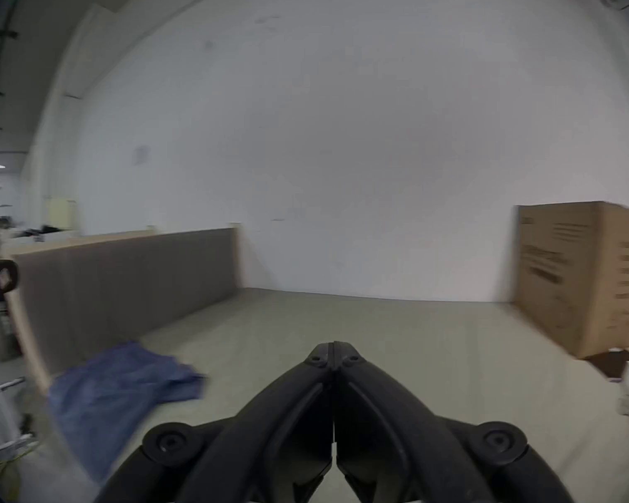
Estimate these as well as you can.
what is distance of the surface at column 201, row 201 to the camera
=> ~143.7cm
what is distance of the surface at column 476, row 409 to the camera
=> ~35.0cm
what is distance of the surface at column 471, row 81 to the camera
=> ~83.1cm
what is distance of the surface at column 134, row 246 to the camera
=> ~70.0cm
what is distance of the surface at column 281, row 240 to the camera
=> ~129.0cm
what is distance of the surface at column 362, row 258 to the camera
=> ~116.1cm
